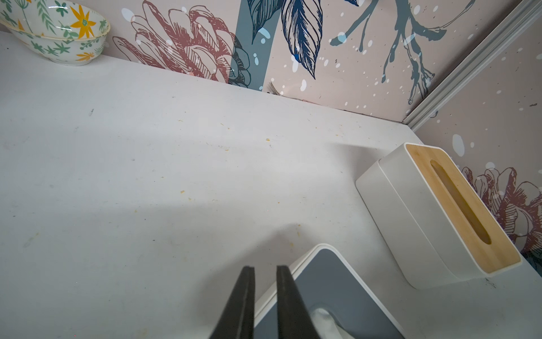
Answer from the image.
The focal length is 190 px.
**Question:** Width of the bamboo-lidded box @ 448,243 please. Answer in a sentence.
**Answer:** From the image, the width of the bamboo-lidded box @ 448,243 is estimated at 15.0 centimeters.

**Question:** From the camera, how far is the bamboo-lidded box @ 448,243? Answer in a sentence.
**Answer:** Looking through the camera, the bamboo-lidded box @ 448,243 is about 23.0 centimeters away.

